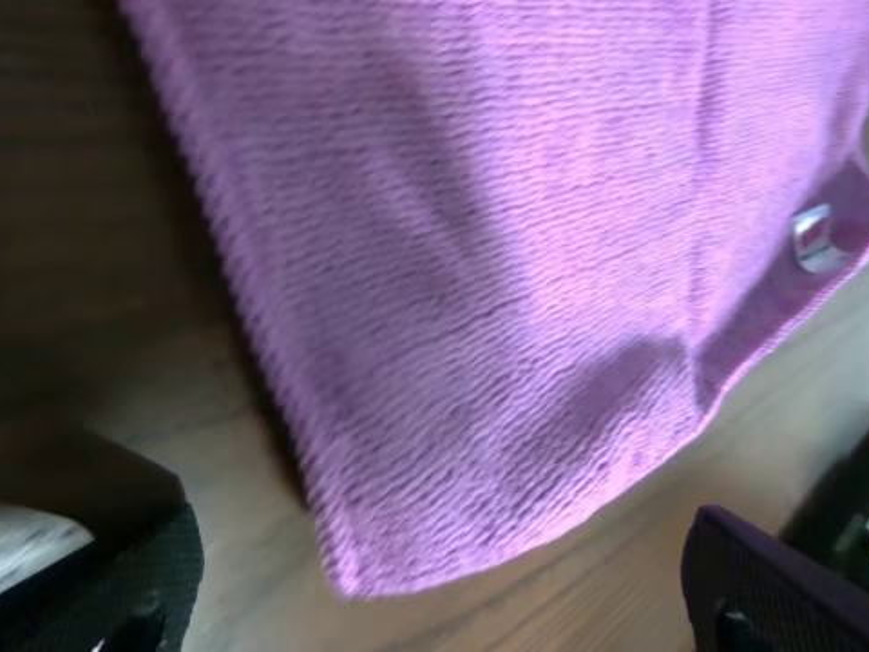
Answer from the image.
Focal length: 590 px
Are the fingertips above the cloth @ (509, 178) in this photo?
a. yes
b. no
b
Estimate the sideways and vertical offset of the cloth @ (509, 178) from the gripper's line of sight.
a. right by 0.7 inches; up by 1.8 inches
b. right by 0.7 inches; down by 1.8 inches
a
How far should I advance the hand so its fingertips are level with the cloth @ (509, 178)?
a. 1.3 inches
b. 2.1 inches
b
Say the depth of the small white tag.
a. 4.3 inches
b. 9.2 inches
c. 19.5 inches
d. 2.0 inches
b
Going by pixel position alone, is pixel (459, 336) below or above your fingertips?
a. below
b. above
b
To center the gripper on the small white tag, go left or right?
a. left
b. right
b
